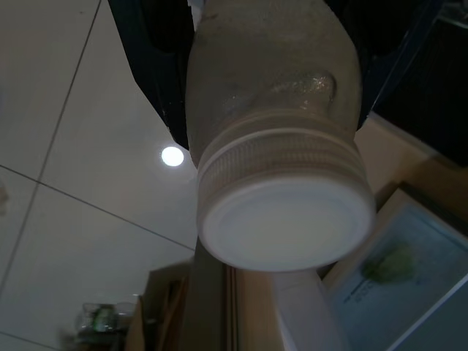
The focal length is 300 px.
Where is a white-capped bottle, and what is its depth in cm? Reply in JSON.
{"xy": [274, 139], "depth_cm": 5.6}
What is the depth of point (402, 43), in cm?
6.3
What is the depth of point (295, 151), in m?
0.055
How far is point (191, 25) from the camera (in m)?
0.071
